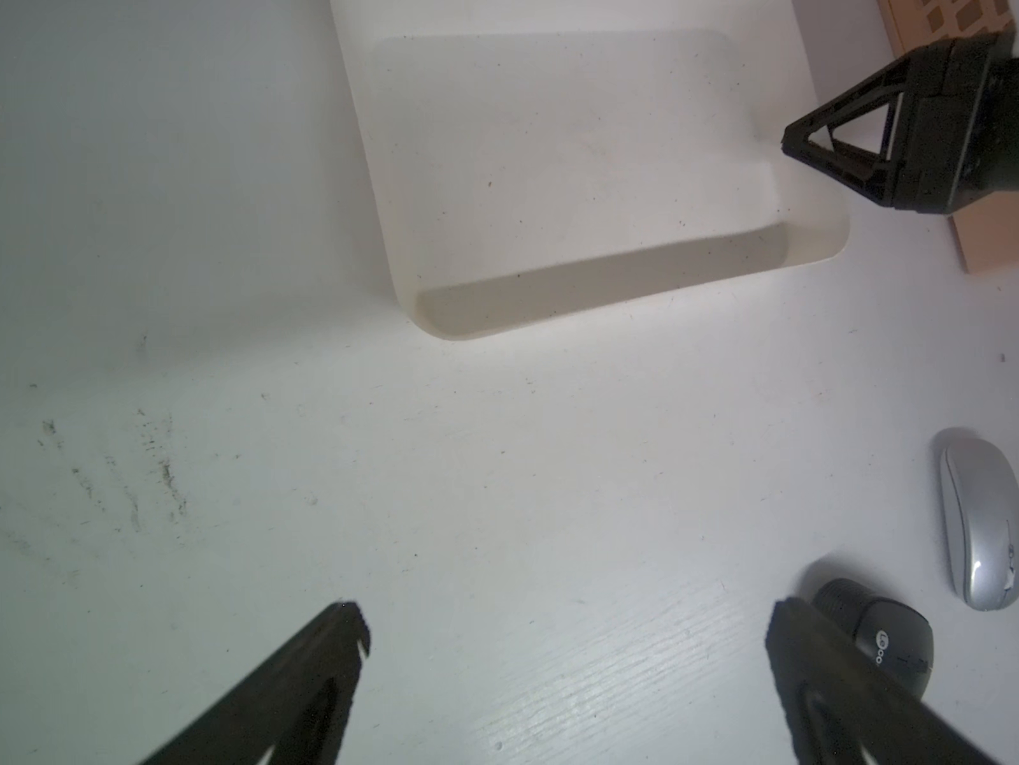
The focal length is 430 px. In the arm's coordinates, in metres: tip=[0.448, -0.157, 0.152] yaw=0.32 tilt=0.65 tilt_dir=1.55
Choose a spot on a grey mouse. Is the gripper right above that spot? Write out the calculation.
Grey mouse: at (981, 498)
Spot straight below the gripper: (506, 513)
Offset right in the picture ≈ 0.331 m
Offset up in the picture ≈ -0.001 m
Picture right, in the arm's axes = (cos(yaw), sin(yaw)) = (cos(0.32), sin(0.32)) = (0.949, 0.315)
Picture up, in the arm's axes = (-sin(yaw), cos(yaw)) = (-0.315, 0.949)
Move = offset right × picture right + offset up × picture up = 0.331 × (0.949, 0.315) + (-0.001) × (-0.315, 0.949) = (0.314, 0.103) m
Goal = tip + move = (0.448, -0.157) + (0.314, 0.103) = (0.762, -0.054) m
Length of the move = √(0.314² + 0.103²) = 0.330 m
Lined up (within 0.02 m)? 0.330 ≥ 0.02, so no
